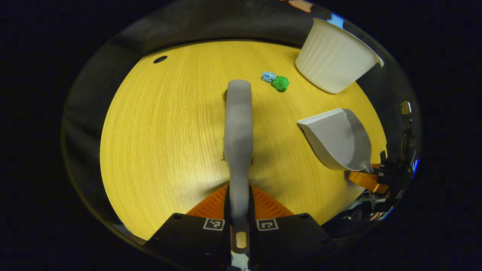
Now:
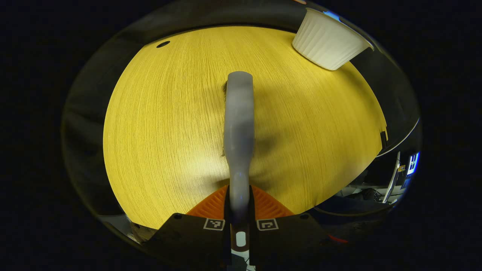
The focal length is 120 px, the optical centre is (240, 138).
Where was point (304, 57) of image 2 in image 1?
[306, 79]
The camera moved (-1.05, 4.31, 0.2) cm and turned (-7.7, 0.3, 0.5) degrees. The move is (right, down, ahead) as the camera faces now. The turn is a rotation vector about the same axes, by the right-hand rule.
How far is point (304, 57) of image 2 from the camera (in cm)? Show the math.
In image 1: (306, 79)
Lens distortion: too large to triangulate
Estimated depth ≈ 23.8 cm
